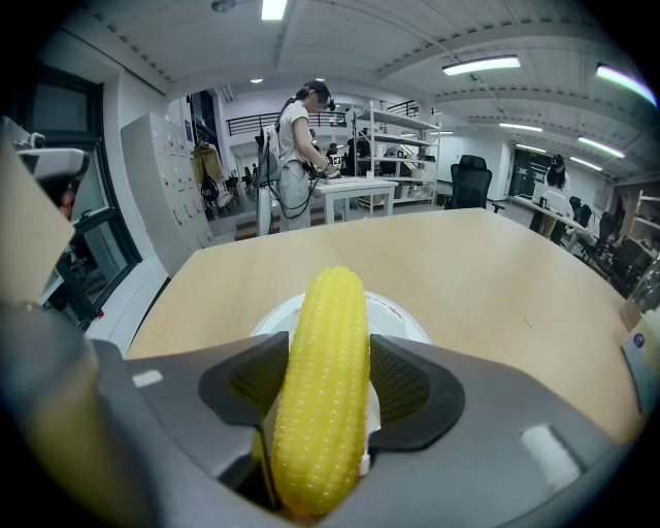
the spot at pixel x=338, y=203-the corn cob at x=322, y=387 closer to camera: The corn cob at x=322, y=387
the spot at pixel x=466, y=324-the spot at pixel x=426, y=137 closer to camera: The spot at pixel x=466, y=324
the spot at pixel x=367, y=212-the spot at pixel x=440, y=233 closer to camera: The spot at pixel x=440, y=233
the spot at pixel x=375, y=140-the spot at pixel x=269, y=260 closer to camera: The spot at pixel x=269, y=260
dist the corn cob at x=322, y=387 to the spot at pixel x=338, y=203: 3.14m
